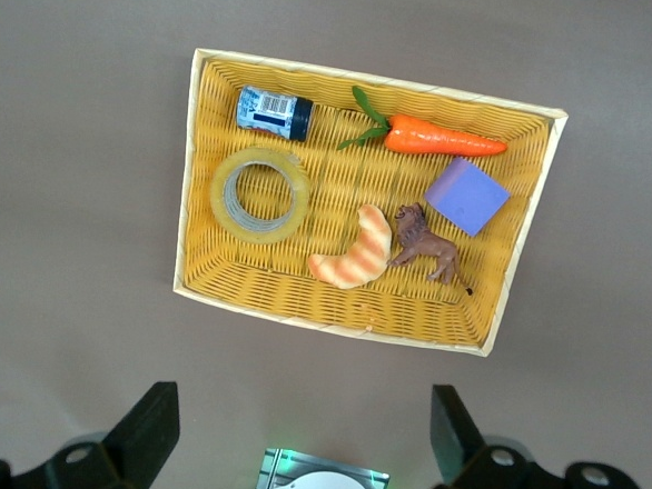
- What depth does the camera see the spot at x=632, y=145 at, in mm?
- 492mm
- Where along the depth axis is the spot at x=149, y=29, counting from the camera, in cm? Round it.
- 49cm
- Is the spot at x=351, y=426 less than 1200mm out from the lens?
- Yes
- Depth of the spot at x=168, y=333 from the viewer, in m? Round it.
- 0.61m
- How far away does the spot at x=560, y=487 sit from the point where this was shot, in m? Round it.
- 0.10m
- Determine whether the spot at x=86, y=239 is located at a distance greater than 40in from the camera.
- No
